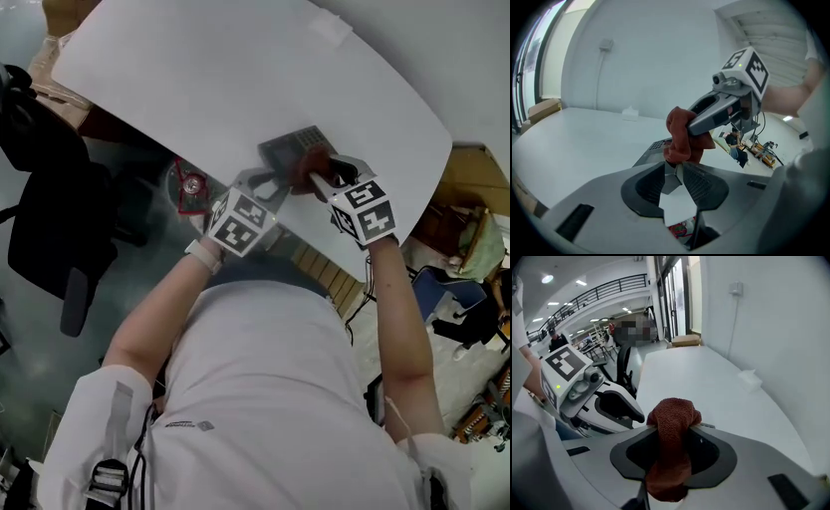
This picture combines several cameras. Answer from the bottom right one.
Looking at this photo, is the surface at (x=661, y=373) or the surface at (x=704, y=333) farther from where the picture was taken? the surface at (x=704, y=333)
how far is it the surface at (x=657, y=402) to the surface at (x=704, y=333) roughly 81.3 cm
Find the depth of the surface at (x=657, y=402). roughly 32.9 cm
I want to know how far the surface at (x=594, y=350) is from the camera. roughly 328.5 cm
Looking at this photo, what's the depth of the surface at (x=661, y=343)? roughly 354.6 cm
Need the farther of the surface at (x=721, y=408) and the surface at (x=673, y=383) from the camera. the surface at (x=673, y=383)
